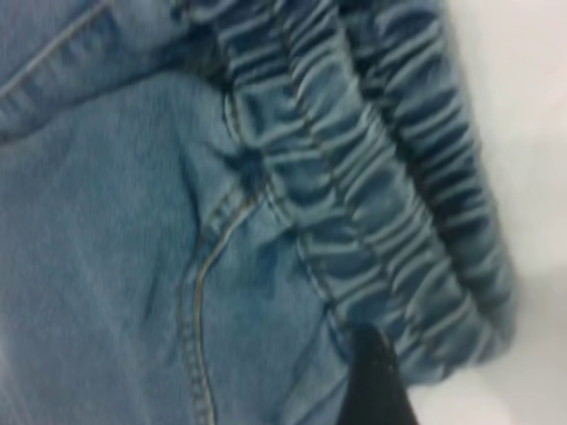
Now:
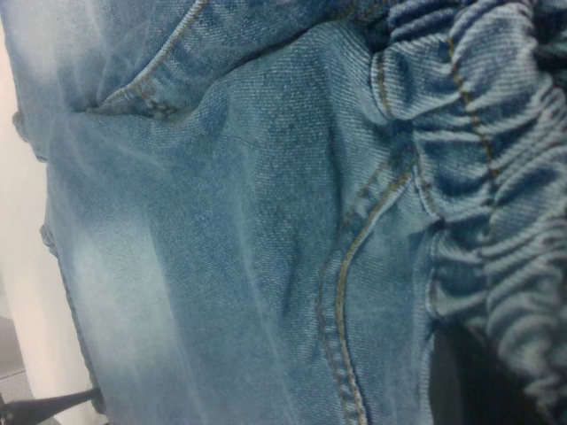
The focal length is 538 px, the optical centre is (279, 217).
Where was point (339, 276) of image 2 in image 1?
[196, 285]
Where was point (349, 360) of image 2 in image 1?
[202, 361]
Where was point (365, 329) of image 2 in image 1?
[216, 331]
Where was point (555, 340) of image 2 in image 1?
on the gripper
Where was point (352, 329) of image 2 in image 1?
[206, 332]
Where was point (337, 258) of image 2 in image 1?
[194, 269]
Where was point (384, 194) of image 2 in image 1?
[235, 212]
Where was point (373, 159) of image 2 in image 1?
[223, 184]
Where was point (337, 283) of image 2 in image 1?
[194, 291]
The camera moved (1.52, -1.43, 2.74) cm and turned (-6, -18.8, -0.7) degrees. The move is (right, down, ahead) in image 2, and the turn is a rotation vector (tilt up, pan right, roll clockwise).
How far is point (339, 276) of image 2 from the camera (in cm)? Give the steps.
Match in image 1: (196, 285)
Lens distortion: small
With the camera's turn undone = (196, 285) rotated by (6, 18.8, 0.7) degrees = (374, 228)
Disparity in y = 228 - 276 = -48 px
Pixels from centre = 228 - 217 = 11 px
Depth = (focal length * move down - pixels from centre * move ahead) / disparity = (538 * (-1.43) - 11 * 2.74) / (-48) = (-769.34 - 30.14) / (-48) = -799.48 / (-48) = 16.7 cm
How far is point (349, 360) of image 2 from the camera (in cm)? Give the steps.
Match in image 1: (202, 361)
Lens distortion: small
With the camera's turn undone = (202, 361) rotated by (6, 18.8, 0.7) degrees = (379, 303)
Disparity in y = 303 - 360 = -57 px
Pixels from centre = 303 - 217 = 86 px
Depth = (focal length * move down - pixels from centre * move ahead) / disparity = (538 * (-1.43) - 86 * 2.74) / (-57) = (-769.34 - 235.64) / (-57) = -1004.98 / (-57) = 17.6 cm
